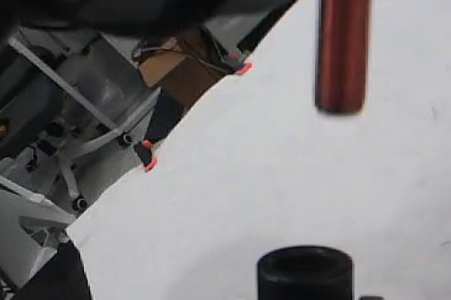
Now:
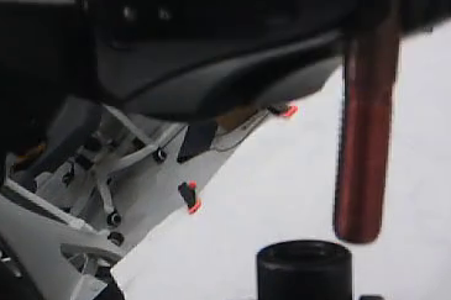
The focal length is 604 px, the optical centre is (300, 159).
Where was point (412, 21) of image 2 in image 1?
moved
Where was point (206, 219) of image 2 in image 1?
[164, 173]
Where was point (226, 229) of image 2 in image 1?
[182, 181]
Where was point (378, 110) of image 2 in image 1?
moved
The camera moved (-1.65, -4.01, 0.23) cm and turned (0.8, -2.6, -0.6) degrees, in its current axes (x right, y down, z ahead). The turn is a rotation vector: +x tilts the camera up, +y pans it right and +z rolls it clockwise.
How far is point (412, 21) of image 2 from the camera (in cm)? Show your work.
Same point in image 1: it moved, so can't triangulate
Estimated depth ≈ 10.7 cm
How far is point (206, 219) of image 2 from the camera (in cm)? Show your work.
Same point in image 1: (164, 173)
Lens distortion: small
Without the rotation = (164, 173) rotated by (-0.8, 2.6, 0.6) degrees = (192, 180)
Disparity in y = 180 - 219 = -39 px
Pixels from centre = 180 - 159 = 21 px
Depth = (focal length · move down - pixels from centre · move ahead) / disparity = (604 · (-4.01) - 21 · 0.23) / (-39) = (-2422.04 - 4.83) / (-39) = -2426.87 / (-39) = 62.2 cm
